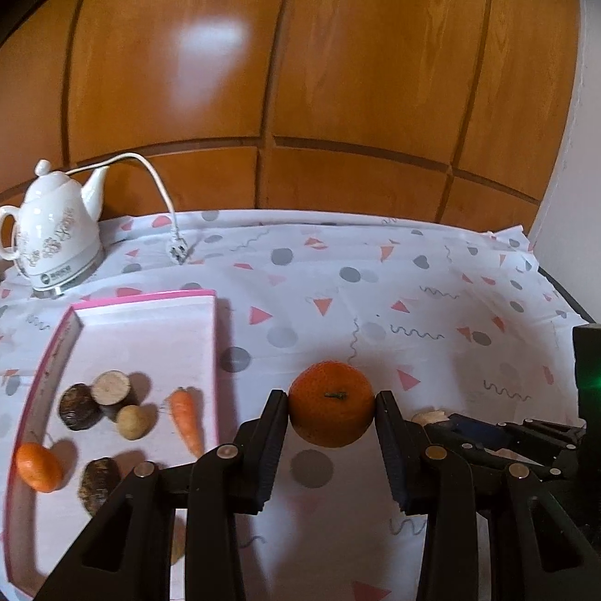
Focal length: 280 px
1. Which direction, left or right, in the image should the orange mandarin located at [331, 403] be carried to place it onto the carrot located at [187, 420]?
left
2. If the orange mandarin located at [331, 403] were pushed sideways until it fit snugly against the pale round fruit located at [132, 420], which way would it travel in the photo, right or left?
left
